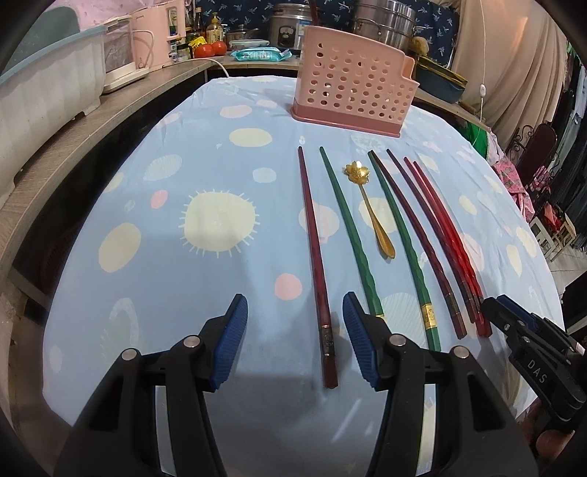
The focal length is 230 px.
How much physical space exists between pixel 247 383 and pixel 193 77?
63.1 centimetres

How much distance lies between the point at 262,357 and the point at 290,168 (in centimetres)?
17.9

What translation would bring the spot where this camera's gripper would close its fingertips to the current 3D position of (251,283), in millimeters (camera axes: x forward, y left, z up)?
(17, 28, 4)

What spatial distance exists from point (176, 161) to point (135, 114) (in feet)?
0.65

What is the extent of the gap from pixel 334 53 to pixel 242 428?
1.241 feet

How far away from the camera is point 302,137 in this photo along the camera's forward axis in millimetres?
268

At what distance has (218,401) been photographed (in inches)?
3.91

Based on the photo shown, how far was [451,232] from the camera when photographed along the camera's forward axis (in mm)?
201

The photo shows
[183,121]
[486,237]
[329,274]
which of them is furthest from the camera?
[183,121]

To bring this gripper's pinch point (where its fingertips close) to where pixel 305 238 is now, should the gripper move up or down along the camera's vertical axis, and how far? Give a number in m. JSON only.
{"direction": "up", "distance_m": 0.035}

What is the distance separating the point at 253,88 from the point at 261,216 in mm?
356

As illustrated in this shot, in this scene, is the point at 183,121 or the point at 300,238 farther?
the point at 183,121

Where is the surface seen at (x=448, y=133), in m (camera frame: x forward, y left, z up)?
(0.425, -0.389, 0.265)

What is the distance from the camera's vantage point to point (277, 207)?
0.629ft

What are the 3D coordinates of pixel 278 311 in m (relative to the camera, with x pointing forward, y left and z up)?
(0.139, 0.010, -0.047)

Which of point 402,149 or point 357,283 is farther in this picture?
point 402,149

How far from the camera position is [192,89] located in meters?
0.45

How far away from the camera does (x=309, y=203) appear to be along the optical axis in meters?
0.20

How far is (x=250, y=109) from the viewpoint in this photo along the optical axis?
0.31 meters

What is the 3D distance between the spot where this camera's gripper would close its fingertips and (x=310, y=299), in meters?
0.02

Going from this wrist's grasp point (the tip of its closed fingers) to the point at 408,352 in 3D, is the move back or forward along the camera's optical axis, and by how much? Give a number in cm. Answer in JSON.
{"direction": "back", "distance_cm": 6.2}

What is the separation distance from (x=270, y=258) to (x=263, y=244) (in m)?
0.01

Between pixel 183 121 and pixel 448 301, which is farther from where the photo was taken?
pixel 183 121

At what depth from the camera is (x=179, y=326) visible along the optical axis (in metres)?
0.12

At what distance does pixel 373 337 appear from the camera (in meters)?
0.08

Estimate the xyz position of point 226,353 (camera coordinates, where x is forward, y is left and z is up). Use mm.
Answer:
(81, 28, -47)

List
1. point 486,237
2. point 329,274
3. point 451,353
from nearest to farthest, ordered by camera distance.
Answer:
point 451,353, point 329,274, point 486,237
